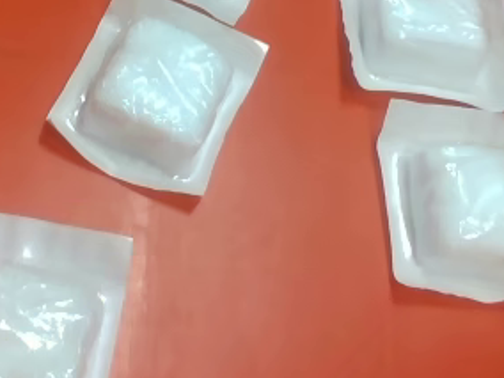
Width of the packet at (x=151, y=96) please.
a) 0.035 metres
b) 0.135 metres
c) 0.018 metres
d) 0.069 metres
d

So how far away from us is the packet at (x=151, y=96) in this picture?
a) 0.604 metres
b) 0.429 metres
b

